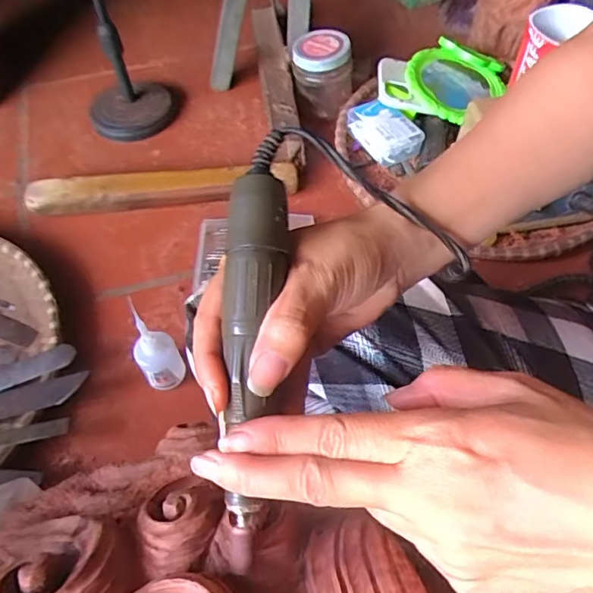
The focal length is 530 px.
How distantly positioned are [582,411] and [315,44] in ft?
1.86

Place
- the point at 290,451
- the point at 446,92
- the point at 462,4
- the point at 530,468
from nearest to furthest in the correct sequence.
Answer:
1. the point at 530,468
2. the point at 290,451
3. the point at 446,92
4. the point at 462,4

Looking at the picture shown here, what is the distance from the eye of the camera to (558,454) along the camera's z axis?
18.2cm

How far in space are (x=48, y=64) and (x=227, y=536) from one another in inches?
32.11

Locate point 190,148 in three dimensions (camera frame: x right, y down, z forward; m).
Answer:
(-0.130, -0.182, 0.655)

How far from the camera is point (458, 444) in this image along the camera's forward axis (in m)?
0.19

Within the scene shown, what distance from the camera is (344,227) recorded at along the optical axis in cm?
26.1

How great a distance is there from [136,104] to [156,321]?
1.021 feet

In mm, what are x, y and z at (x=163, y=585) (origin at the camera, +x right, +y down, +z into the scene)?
(-52, 112, 206)

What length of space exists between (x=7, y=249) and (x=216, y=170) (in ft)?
0.76

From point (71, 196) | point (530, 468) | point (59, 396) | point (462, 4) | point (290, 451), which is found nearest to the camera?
point (530, 468)

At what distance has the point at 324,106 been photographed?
67.2 centimetres

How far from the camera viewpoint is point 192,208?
0.60 m

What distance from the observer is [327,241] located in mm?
253

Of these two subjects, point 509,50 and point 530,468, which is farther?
point 509,50

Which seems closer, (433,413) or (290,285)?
(433,413)

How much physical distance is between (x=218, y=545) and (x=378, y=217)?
0.17 metres

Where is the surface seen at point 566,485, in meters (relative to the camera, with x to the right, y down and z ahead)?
(0.090, 0.063, 0.178)

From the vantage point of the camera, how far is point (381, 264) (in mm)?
257

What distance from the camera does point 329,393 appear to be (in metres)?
0.34

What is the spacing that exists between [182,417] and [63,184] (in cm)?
30.1

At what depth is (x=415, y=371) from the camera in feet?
1.11

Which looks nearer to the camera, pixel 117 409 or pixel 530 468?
pixel 530 468
